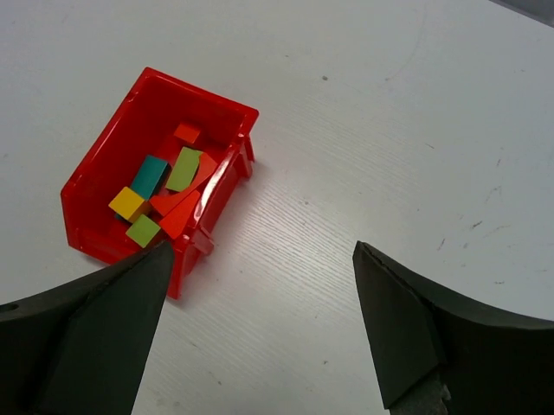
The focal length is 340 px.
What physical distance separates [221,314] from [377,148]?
0.241 meters

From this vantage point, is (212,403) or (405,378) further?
(212,403)

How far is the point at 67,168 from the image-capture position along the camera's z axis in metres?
0.372

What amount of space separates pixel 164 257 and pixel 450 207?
312 millimetres

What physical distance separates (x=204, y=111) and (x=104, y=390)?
268mm

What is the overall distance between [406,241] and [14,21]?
553mm

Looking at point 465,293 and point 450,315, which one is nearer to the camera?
point 450,315

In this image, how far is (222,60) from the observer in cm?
41.1

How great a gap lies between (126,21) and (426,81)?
38.3 cm

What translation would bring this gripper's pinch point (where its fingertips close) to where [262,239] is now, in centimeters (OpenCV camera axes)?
(-0.9, 1.1, 19.6)

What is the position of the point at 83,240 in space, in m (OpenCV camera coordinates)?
(-0.177, 0.026, 0.307)

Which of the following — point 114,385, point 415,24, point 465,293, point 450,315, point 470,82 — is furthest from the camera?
point 415,24

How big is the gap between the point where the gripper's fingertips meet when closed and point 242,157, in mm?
179

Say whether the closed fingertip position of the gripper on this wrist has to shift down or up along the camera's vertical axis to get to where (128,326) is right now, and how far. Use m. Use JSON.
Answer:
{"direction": "down", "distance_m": 0.020}

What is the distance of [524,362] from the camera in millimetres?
52

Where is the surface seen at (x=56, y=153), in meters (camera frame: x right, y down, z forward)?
(-0.248, -0.067, 0.378)

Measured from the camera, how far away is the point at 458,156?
1.213ft

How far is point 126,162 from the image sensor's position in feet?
1.088

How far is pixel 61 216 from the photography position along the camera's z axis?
356 millimetres

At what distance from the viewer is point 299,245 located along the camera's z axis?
34.3cm

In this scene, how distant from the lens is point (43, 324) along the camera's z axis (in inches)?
2.71

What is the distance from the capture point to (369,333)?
129mm

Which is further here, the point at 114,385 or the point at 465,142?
the point at 465,142

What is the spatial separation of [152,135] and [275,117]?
5.34 inches

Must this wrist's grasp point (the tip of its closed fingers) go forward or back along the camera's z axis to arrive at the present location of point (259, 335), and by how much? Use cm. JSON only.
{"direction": "forward", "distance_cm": 17.0}

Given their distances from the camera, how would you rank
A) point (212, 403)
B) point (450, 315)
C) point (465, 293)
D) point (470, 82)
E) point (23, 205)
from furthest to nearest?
point (470, 82)
point (23, 205)
point (465, 293)
point (212, 403)
point (450, 315)

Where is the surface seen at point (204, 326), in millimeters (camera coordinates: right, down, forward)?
(-69, 108, 322)
